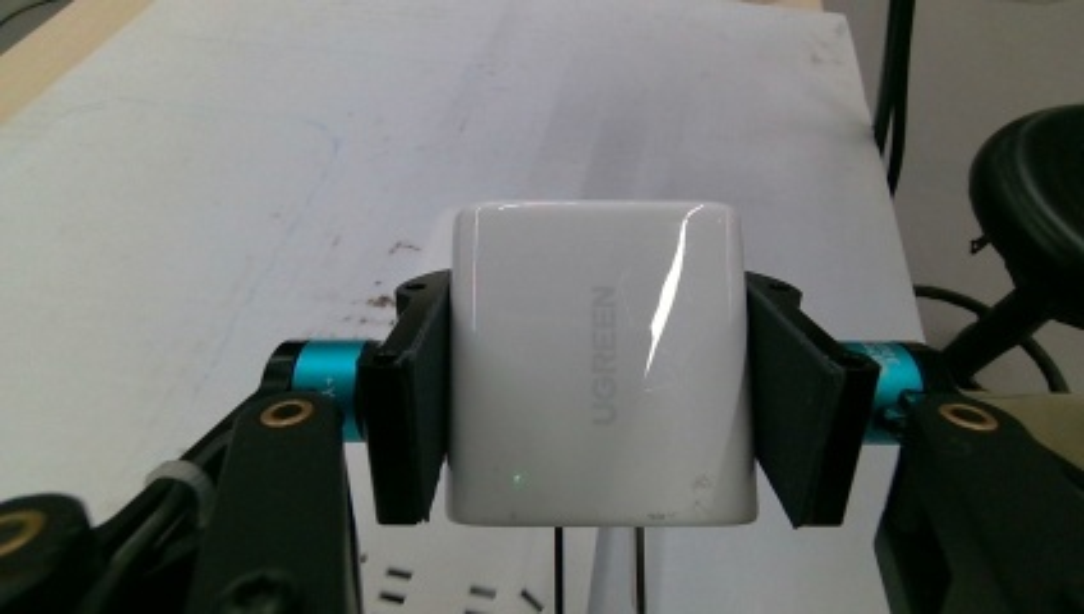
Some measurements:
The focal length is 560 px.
Is the white boxy plastic USB charger small enough across to fit a 8 centimetres opening?
(A) Yes (B) No
Answer: A
depth of the white power strip
(A) 8 centimetres (B) 5 centimetres (C) 16 centimetres (D) 11 centimetres
Answer: C
Estimate the distance between the camera and the white boxy plastic USB charger.
(A) 16 centimetres (B) 9 centimetres
Answer: B
